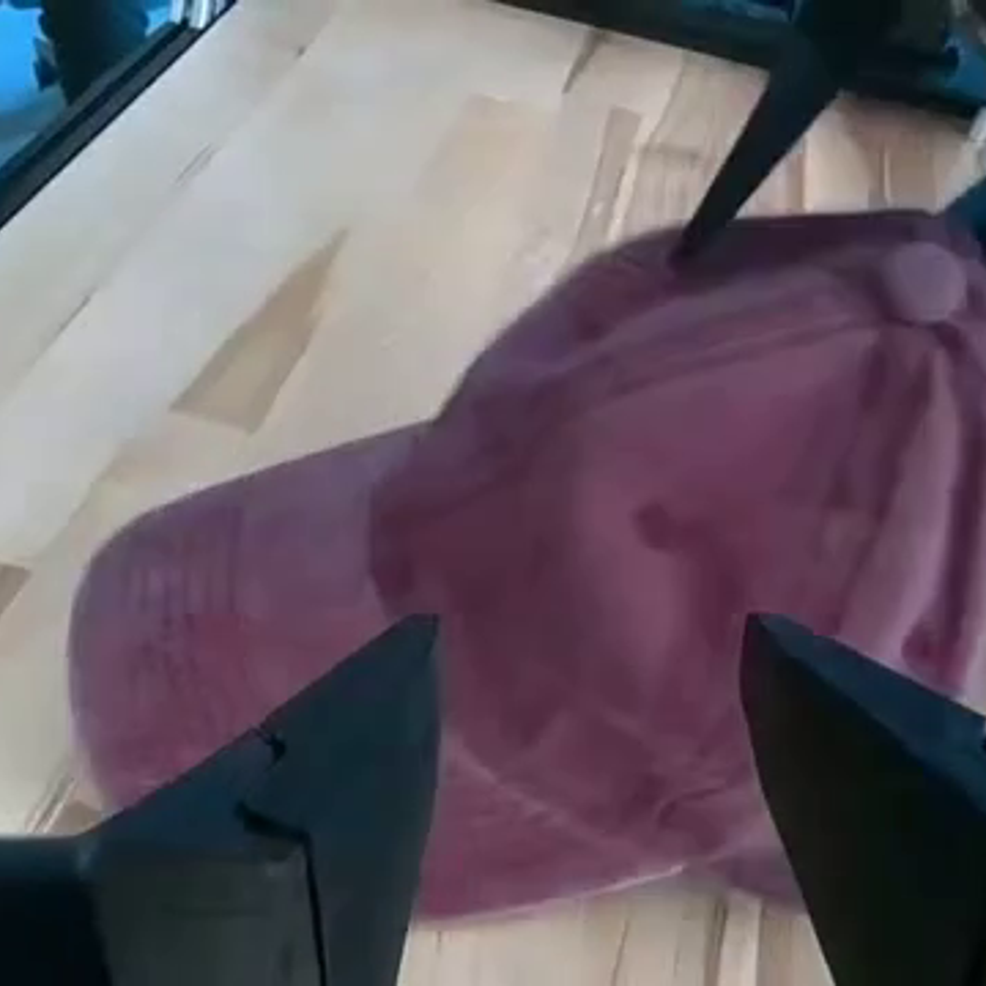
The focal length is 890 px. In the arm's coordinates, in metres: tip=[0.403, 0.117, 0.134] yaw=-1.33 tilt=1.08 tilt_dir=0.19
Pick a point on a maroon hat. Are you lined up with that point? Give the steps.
Maroon hat: at (710, 453)
Going straight down, the gripper lands at: (510, 947)
Error right in the image ≈ 0.031 m
Error up in the image ≈ 0.066 m
Image right, in the arm's axes = (cos(yaw), sin(yaw)) = (cos(-1.33), sin(-1.33)) = (0.238, -0.971)
Image up, in the arm's axes = (-sin(yaw), cos(yaw)) = (0.971, 0.238)
Move = error right · image right + error up · image up = 0.031 · (0.238, -0.971) + 0.066 · (0.971, 0.238) = (0.071, -0.014) m
Goal = tip + move = (0.403, 0.117) + (0.071, -0.014) = (0.474, 0.103) m
Length of the move = √(0.071² + (-0.014)²) = 0.072 m
Lined up (within 0.02 m)? 0.072 ≥ 0.02, so no
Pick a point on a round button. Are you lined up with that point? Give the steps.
Round button: at (924, 275)
Going straight down, the gripper lands at: (510, 947)
Error right in the image ≈ 0.069 m
Error up in the image ≈ 0.089 m
Image right, in the arm's axes = (cos(yaw), sin(yaw)) = (cos(-1.33), sin(-1.33)) = (0.238, -0.971)
Image up, in the arm's axes = (-sin(yaw), cos(yaw)) = (0.971, 0.238)
Move = error right · image right + error up · image up = 0.069 · (0.238, -0.971) + 0.089 · (0.971, 0.238) = (0.103, -0.046) m
Goal = tip + move = (0.403, 0.117) + (0.103, -0.046) = (0.506, 0.071) m
Length of the move = √(0.103² + (-0.046)²) = 0.113 m
Lined up (within 0.02 m)? 0.113 ≥ 0.02, so no
